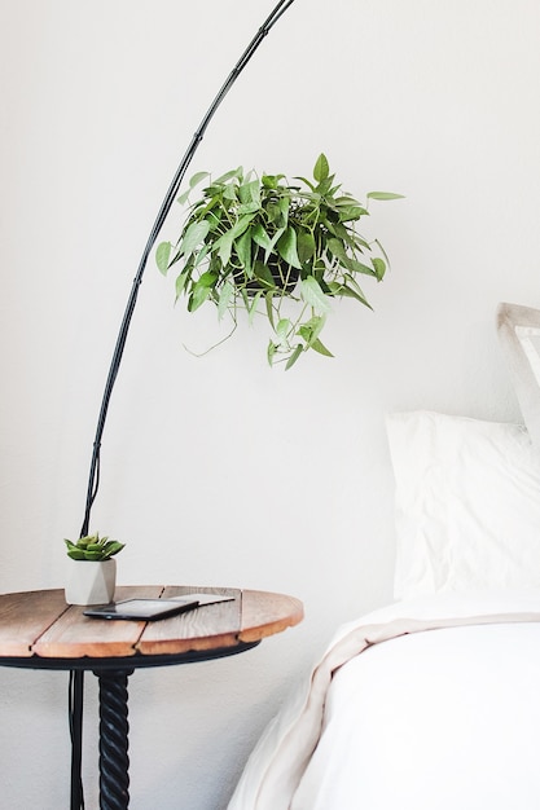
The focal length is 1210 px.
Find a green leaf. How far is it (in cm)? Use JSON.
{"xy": [231, 237], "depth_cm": 196.8}
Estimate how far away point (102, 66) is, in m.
2.195
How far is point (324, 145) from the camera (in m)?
2.311
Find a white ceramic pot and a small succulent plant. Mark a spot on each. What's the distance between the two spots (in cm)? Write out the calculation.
White ceramic pot: pixel (91, 582), depth ~ 180.7 cm
Small succulent plant: pixel (92, 547), depth ~ 182.0 cm
Gap in the image plane ~ 5.1 cm
Depth gap = 182.0 - 180.7 = 1.3 cm
Distance = sqrt(gap in the image plane**2 + depth gap**2) = sqrt(5.1**2 + 1.3**2) = 5.3 cm
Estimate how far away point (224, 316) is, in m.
2.213
